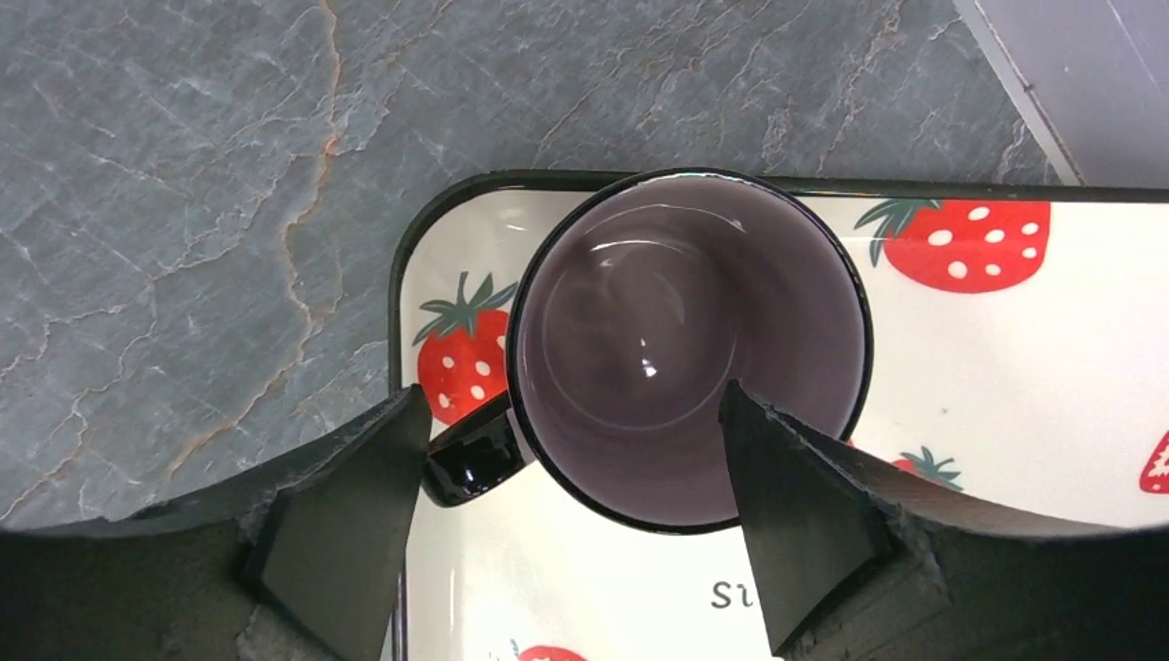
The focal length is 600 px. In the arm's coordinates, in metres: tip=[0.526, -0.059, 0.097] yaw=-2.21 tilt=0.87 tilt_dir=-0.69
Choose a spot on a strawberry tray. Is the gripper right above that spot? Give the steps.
Strawberry tray: at (1016, 274)
Spot straight below the gripper: (564, 375)
Error right in the image: about 0.182 m
Error up in the image: about 0.040 m
Image right, in the arm's axes = (cos(yaw), sin(yaw)) = (cos(-2.21), sin(-2.21)) = (-0.597, -0.803)
Image up, in the arm's axes = (-sin(yaw), cos(yaw)) = (0.803, -0.597)
Move = error right * image right + error up * image up = 0.182 * (-0.597, -0.803) + 0.040 * (0.803, -0.597) = (-0.077, -0.170) m
Target = tip + move = (0.526, -0.059) + (-0.077, -0.170) = (0.449, -0.229) m
Length of the move = sqrt((-0.077)^2 + (-0.170)^2) = 0.187 m
Lined up (within 0.02 m)? 0.187 >= 0.02, so no
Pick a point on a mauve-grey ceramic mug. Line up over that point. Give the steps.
Mauve-grey ceramic mug: at (692, 289)
Spot straight below the gripper: (564, 375)
Error right in the image: about 0.046 m
Error up in the image: about 0.032 m
Image right, in the arm's axes = (cos(yaw), sin(yaw)) = (cos(-2.21), sin(-2.21)) = (-0.597, -0.803)
Image up, in the arm's axes = (-sin(yaw), cos(yaw)) = (0.803, -0.597)
Move = error right * image right + error up * image up = 0.046 * (-0.597, -0.803) + 0.032 * (0.803, -0.597) = (-0.002, -0.056) m
Target = tip + move = (0.526, -0.059) + (-0.002, -0.056) = (0.524, -0.115) m
Length of the move = sqrt((-0.002)^2 + (-0.056)^2) = 0.056 m
Lined up before the move (within 0.02 m)? 0.056 >= 0.02, so no
